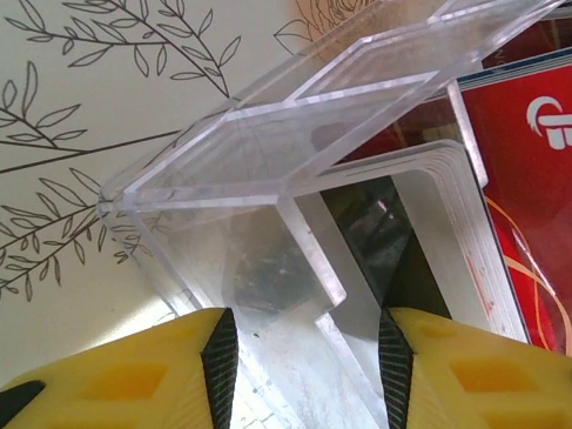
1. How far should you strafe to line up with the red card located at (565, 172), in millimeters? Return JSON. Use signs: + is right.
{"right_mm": 46}
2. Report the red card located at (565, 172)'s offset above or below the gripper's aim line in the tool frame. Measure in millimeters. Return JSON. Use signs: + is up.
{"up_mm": 35}
